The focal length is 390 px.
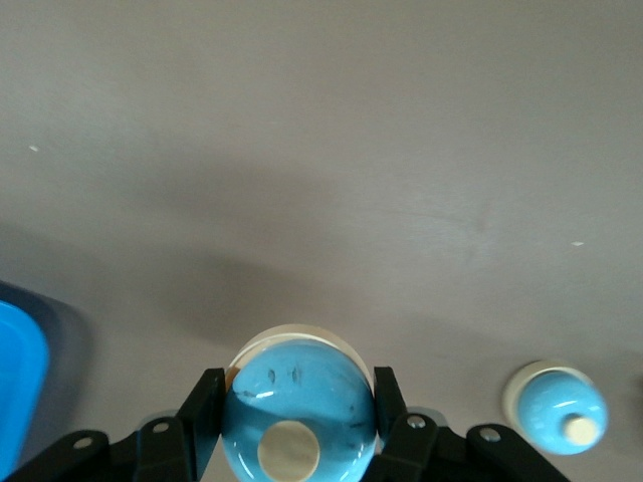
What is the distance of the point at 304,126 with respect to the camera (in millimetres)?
280

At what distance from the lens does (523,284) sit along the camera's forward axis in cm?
29.2

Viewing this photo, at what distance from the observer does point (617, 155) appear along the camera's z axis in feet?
0.93

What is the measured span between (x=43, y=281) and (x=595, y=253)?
1.363 feet

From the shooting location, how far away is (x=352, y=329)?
0.29m

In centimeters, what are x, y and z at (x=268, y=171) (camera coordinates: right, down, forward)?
(-4.0, -5.2, 28.3)

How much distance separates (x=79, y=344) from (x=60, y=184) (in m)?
0.12

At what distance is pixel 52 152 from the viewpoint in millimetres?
280

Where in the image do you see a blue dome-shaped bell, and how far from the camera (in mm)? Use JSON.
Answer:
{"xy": [298, 409], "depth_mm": 132}

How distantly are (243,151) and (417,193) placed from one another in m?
0.13

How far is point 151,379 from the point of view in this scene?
0.975ft

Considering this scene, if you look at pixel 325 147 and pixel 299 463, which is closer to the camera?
pixel 299 463

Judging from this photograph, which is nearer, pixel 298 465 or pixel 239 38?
pixel 298 465

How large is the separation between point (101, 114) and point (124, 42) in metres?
0.05

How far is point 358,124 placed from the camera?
0.920ft

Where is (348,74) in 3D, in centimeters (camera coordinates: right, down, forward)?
(1.7, -12.0, 27.7)

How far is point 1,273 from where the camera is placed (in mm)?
288
